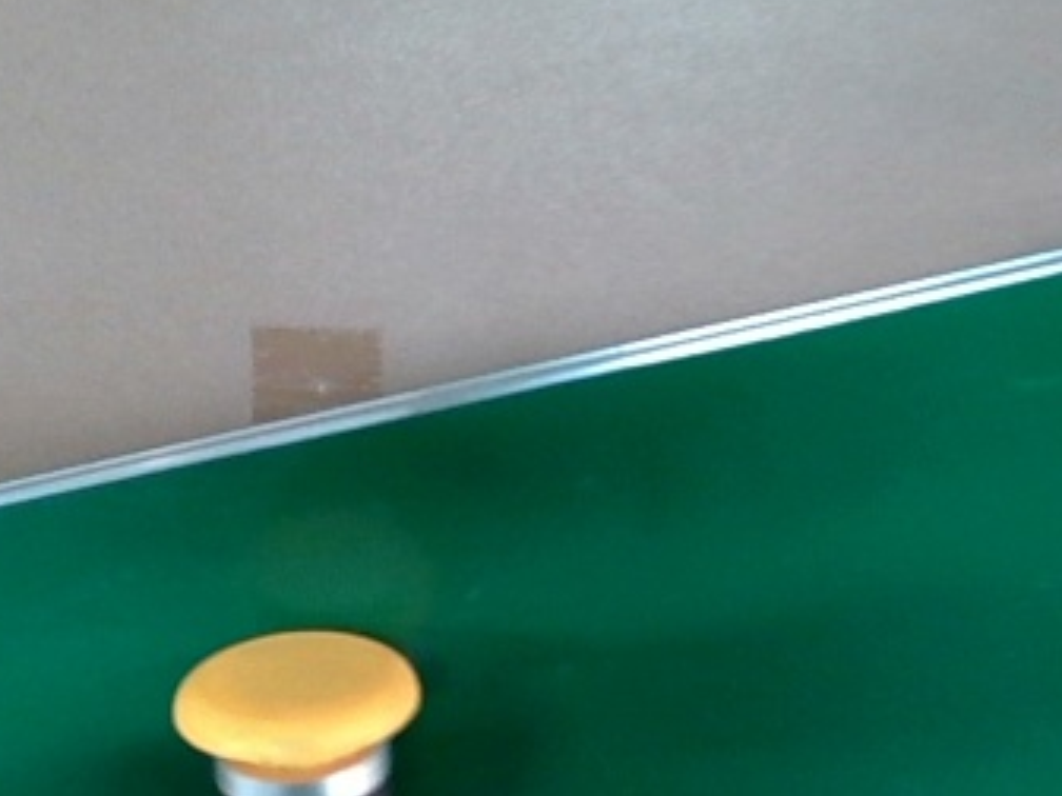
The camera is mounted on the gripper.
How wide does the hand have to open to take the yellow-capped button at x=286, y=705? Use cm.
3.8 cm

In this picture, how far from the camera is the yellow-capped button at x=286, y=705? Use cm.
18.7 cm

